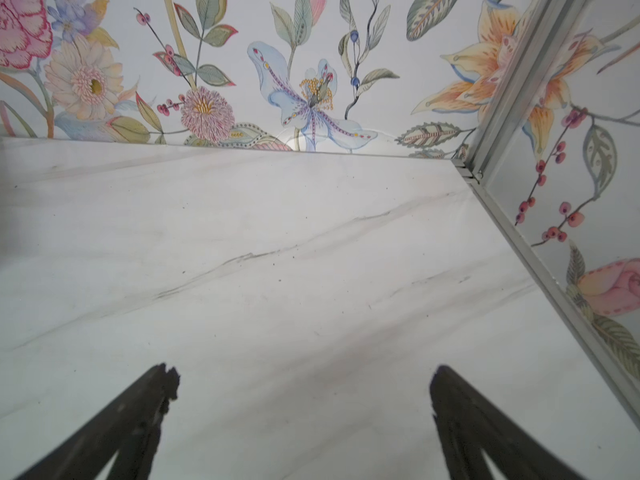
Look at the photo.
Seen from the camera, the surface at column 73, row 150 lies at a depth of 0.38 meters.
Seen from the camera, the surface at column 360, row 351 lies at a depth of 0.22 meters.
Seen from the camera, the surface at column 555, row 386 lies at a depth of 0.22 meters.
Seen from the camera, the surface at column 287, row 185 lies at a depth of 0.37 meters.
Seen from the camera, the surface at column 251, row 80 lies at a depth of 0.41 meters.
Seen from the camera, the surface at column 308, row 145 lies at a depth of 0.48 meters.
